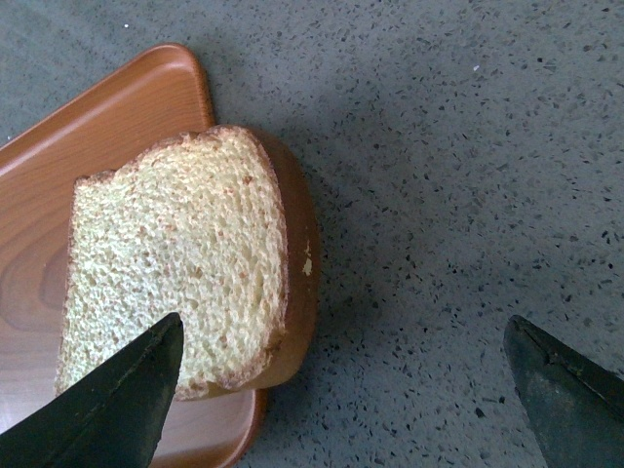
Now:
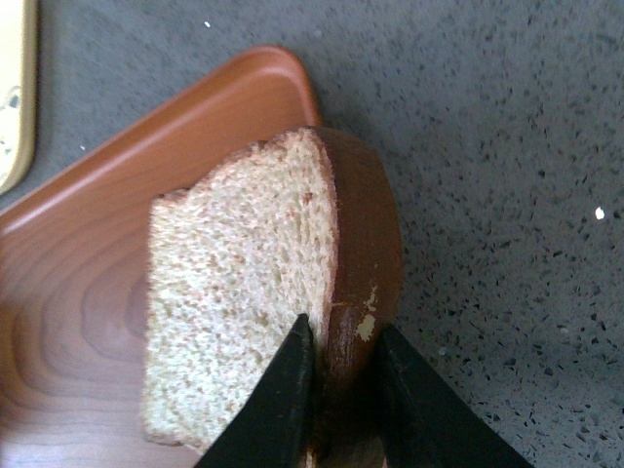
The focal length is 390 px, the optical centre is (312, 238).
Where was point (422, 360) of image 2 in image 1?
on the gripper
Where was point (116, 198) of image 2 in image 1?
[37, 182]
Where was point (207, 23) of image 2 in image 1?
[126, 25]
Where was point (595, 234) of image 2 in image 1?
[411, 192]
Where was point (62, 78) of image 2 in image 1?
out of view
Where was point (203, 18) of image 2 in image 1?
[123, 20]
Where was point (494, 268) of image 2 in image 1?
[340, 224]
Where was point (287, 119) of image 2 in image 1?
[187, 107]
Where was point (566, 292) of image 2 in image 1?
[391, 239]
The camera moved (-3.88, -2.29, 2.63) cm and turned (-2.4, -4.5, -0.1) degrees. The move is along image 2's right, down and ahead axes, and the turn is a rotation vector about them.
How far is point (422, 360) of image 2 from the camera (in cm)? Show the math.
Match in image 1: it moves with the camera, so can't triangulate
Depth by eye ≈ 8.0 cm
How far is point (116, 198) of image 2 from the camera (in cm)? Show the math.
Match in image 1: (37, 182)
Lens distortion: small
Corrected for the turn = (37, 182) rotated by (2.4, 4.5, 0.1) degrees = (79, 168)
Shift in x = 79 - 116 = -37 px
Pixels from centre = 79 - 312 = -233 px
Depth = (focal length × move right - pixels from centre × move ahead) / shift = (390 × (-3.88) - (-233) × 2.63) / (-37) = (-1513.2 - (-612.79)) / (-37) = -900.41 / (-37) = 24.3 cm
